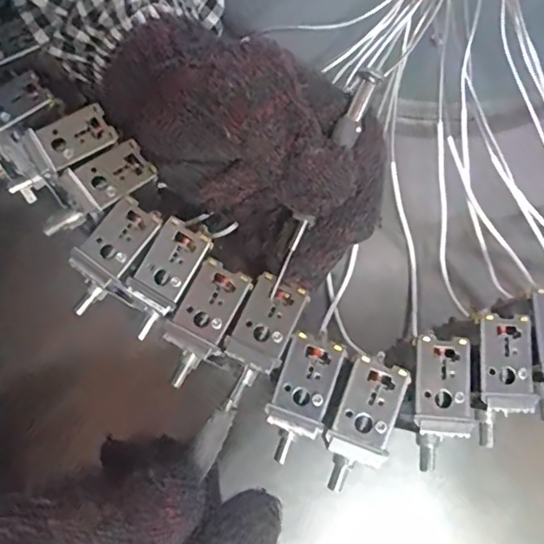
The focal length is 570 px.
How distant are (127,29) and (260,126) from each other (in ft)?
0.268

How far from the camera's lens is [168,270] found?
0.240m

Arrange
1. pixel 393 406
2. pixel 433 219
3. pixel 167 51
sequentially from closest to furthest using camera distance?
pixel 393 406
pixel 167 51
pixel 433 219

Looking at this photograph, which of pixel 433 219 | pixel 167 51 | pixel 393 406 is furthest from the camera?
pixel 433 219

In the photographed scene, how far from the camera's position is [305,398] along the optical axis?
226mm

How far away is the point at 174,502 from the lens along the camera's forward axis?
19.2cm

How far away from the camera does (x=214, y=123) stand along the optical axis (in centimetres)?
22.3

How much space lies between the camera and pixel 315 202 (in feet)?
0.696

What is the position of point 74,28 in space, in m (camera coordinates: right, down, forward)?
(-0.087, -0.107, 0.251)

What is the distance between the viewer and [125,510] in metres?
0.189

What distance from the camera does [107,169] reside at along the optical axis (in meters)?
0.252

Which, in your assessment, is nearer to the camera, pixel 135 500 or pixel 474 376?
pixel 135 500

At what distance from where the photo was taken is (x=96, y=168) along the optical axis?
0.822 ft

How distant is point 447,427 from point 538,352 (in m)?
0.049

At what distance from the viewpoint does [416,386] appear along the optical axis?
224mm

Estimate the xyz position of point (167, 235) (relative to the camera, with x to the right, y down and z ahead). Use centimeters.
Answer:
(-4.4, -1.6, 24.2)

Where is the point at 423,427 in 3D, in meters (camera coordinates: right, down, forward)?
(0.058, 0.059, 0.219)

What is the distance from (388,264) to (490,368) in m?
0.093

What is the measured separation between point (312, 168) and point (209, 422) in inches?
4.07

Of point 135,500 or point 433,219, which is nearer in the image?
point 135,500

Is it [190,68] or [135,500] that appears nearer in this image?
[135,500]

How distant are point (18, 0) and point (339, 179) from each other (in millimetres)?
179

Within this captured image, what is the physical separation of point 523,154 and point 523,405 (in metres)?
0.151
